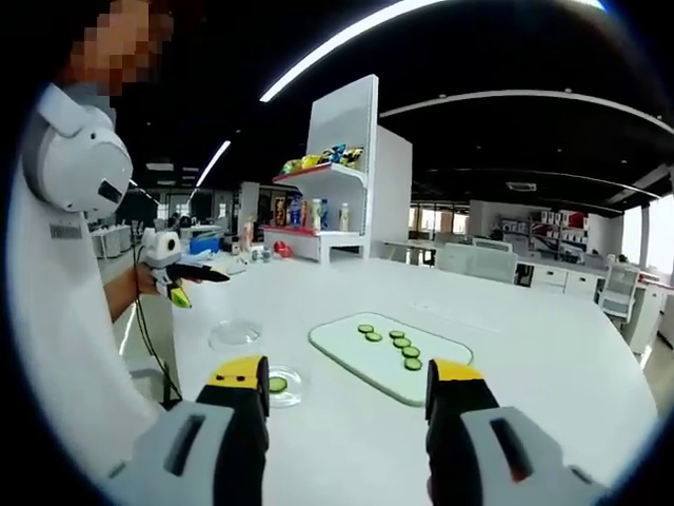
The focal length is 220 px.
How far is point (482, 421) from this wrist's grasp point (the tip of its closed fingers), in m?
0.088

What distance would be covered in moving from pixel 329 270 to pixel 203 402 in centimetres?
96.3

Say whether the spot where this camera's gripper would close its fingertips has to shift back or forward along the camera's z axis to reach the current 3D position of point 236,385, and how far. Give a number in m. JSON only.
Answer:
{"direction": "back", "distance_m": 0.063}

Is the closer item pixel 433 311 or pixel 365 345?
pixel 365 345

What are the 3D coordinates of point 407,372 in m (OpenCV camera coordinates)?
(0.088, 0.184, 0.303)

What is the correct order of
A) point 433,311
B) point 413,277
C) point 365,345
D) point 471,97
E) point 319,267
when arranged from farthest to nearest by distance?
point 471,97 → point 319,267 → point 413,277 → point 433,311 → point 365,345

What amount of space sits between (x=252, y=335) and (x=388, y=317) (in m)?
0.314

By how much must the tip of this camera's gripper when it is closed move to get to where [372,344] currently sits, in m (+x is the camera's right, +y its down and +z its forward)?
(0.029, 0.112, 0.260)

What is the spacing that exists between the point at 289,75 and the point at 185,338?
2666mm

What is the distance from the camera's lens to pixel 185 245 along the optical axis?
136.2 centimetres

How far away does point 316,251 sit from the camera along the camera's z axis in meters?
1.165

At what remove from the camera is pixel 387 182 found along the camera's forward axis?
10.443ft

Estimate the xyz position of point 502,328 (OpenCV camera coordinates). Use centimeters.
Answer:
(38.1, 18.6, 43.9)

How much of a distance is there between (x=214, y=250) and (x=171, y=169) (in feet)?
19.564

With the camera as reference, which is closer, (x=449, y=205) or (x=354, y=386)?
(x=354, y=386)

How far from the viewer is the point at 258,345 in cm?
35.6

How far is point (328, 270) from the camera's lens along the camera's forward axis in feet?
3.313

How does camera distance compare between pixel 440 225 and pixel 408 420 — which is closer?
pixel 408 420

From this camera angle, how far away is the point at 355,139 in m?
1.372

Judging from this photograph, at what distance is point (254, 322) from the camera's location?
1.459 ft

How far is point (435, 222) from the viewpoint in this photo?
17.461 feet

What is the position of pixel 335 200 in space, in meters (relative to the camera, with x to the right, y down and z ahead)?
(-0.103, -0.360, 1.471)

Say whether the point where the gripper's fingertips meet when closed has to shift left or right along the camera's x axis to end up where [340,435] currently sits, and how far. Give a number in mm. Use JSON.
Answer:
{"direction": "left", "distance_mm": 22}

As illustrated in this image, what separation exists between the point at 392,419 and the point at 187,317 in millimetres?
467

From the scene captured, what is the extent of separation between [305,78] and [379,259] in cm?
267.0

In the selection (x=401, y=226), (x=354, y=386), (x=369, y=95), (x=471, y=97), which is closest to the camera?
(x=354, y=386)

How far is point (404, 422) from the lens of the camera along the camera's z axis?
0.205 meters
